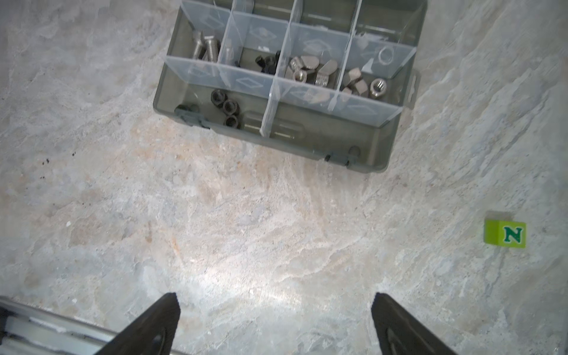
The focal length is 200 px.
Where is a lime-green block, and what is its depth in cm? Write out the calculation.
Position in the image: (506, 233)
Edge pixels: (504, 246), (506, 221)
Size in pixels = sqrt((506 - 504)**2 + (246 - 221)**2) = 25 px
Real size ~ 2.8 cm
Depth = focal length * real size / size in pixels = 200 * 2.8 / 25 = 22.4 cm
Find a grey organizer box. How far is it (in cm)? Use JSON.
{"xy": [316, 122], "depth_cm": 28.1}
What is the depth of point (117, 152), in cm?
31.1
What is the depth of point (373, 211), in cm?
27.0
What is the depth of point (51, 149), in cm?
32.2
